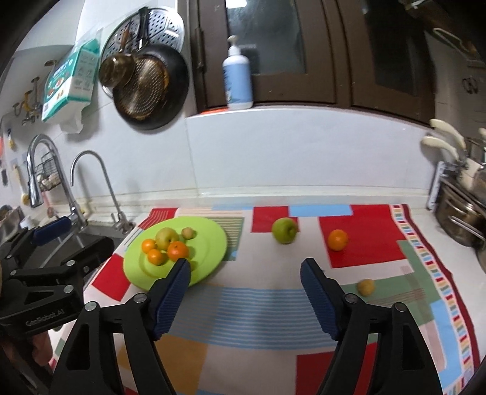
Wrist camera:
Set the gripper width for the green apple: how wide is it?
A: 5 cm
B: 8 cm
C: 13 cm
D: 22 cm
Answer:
A
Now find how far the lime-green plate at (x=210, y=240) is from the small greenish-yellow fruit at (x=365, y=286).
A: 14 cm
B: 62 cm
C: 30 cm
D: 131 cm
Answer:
C
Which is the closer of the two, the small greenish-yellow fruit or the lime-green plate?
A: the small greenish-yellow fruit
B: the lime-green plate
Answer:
A
